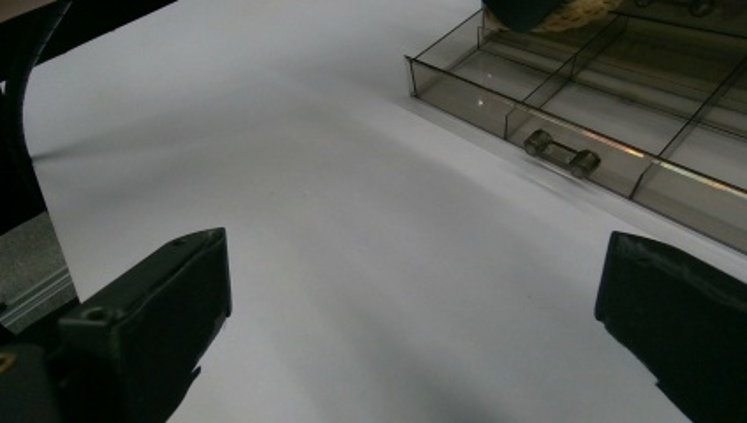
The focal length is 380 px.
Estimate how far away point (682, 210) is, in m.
0.171
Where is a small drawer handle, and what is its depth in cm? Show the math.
Pixel: (580, 163)
Edge pixels: (529, 137), (594, 168)
Apparent span = sqrt((594 - 529)^2 + (168 - 137)^2) = 72 px
Real span ≈ 3.4 cm
Depth = focal length * real span / apparent span = 380 * 3.4 / 72 = 17.9 cm
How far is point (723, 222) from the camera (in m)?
0.164
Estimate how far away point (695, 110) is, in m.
0.206
